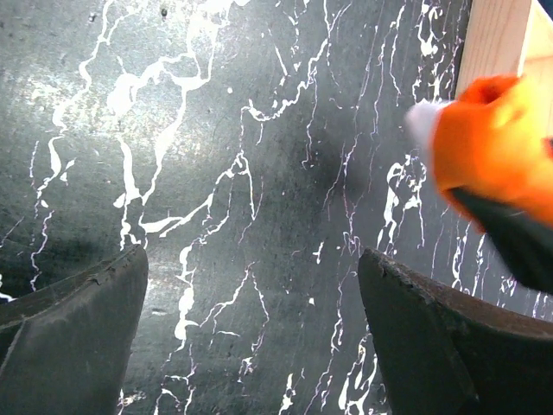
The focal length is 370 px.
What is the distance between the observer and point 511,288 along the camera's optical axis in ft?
1.633

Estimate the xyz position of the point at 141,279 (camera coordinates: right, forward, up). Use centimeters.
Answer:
(-5.1, 13.9, -2.7)

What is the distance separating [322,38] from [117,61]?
13.3cm

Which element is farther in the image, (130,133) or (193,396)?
(193,396)

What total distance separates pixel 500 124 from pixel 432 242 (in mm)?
195

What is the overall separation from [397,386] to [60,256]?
0.473ft

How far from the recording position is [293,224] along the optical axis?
0.803ft

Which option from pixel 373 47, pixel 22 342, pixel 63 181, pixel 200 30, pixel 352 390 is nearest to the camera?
pixel 22 342

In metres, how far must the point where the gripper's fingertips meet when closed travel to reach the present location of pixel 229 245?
0.069

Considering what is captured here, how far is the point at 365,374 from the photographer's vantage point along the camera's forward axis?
0.317 meters

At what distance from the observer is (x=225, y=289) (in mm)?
218

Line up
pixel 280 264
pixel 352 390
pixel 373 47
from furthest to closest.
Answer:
pixel 352 390
pixel 373 47
pixel 280 264

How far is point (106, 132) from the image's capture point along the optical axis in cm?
16.6

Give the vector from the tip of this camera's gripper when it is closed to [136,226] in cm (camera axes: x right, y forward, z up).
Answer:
(-5.9, 3.1, 1.0)

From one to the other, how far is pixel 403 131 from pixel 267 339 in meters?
0.194

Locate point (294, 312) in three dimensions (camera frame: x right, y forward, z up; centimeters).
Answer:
(1.2, 25.6, -7.2)

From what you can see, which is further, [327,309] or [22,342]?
[327,309]

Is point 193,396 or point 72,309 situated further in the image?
point 193,396

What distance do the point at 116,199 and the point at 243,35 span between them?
0.112 meters

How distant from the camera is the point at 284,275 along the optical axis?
24.6 cm

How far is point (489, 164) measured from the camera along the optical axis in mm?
191

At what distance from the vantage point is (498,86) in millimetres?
193

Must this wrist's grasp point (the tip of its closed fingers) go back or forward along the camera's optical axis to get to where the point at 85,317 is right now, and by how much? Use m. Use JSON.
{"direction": "back", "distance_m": 0.056}

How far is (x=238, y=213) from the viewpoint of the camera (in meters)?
0.217

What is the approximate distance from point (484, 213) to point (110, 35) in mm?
212

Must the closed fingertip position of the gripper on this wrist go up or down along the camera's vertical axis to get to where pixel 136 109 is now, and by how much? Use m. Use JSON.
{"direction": "up", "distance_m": 0.065}

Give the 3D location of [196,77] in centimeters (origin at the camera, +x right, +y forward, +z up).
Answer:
(-4.1, 19.1, 6.7)
